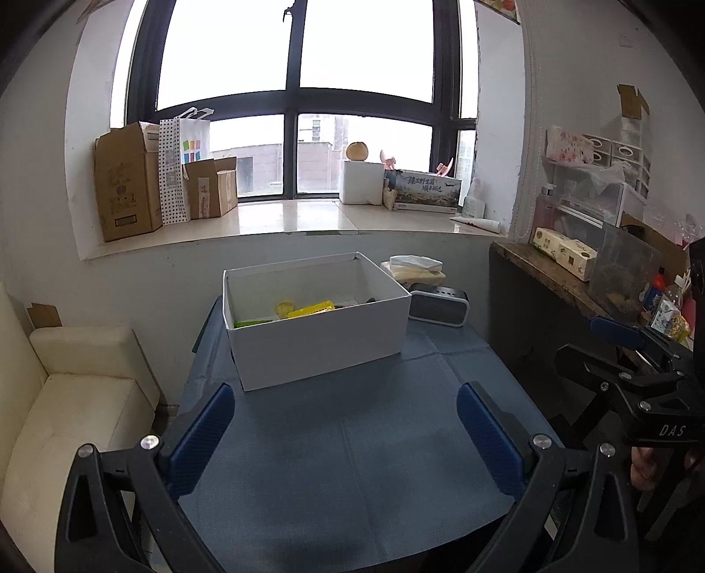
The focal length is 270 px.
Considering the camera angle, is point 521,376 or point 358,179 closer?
point 358,179

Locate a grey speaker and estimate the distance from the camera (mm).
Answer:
[439, 304], 547 mm

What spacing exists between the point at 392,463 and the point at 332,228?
0.587 meters

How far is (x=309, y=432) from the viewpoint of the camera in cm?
33.4

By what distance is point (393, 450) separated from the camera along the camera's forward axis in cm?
31.4

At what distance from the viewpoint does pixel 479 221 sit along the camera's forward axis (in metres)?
0.866

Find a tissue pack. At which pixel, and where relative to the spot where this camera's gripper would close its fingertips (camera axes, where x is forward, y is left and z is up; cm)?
[417,269], offset (47.1, -15.9, 11.7)

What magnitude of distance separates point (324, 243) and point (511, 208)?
2.146ft

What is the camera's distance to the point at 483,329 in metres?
1.010

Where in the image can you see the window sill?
[273, 221]

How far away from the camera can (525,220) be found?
77.6 cm

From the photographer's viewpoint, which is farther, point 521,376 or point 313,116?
point 521,376

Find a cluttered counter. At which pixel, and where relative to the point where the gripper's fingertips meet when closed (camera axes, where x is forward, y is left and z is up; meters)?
[573, 282], offset (0.423, -0.625, 0.098)

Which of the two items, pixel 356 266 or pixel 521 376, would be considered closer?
pixel 356 266

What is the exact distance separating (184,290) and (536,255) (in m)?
1.093

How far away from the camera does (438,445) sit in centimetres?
31.7

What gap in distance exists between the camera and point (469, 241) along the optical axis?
2.593 ft

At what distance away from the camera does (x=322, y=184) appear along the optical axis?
1.163 meters

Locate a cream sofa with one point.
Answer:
[79, 397]

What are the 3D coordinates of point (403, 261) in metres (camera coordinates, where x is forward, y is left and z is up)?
(0.578, -0.123, 0.096)

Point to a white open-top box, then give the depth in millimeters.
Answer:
(317, 340), 389 millimeters

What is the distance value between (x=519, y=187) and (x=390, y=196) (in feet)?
1.590

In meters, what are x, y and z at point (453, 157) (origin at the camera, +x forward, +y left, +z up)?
(1.097, -0.511, 0.714)
